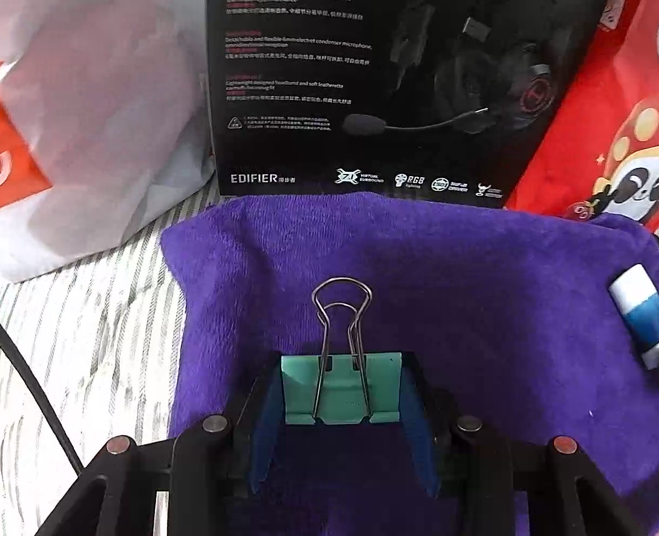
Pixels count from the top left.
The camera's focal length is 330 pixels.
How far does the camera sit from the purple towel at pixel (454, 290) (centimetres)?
17.3 centimetres

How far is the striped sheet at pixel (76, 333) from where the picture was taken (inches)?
5.5 inches

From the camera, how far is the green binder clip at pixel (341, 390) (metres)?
0.109 metres

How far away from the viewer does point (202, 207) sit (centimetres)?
19.6 centimetres

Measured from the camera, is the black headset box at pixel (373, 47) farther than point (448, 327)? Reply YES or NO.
NO

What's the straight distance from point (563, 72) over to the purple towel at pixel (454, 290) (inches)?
5.9 inches

